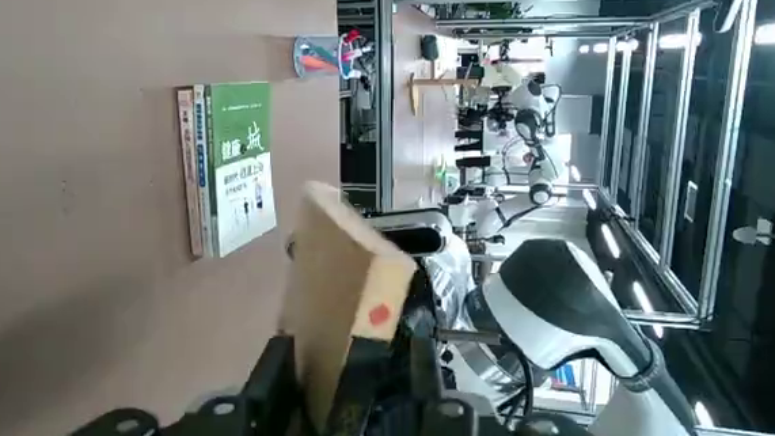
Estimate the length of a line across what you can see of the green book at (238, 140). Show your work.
True span ≈ 23.6 cm
Edge pixels: (236, 83), (244, 243)
Span in the image = √((244 - 236)² + (243 - 83)²) = 160 px
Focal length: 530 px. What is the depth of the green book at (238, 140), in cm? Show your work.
Depth = focal length · true span / span in the image = 530 · 23.6 / 160 = 78.2 cm
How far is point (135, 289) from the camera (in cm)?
62.1
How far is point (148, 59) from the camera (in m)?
0.627
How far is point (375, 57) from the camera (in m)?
1.892
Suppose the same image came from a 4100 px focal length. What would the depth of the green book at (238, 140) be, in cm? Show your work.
Depth = focal length · true span / span in the image = 4100 · 23.6 / 160 = 604.8 cm
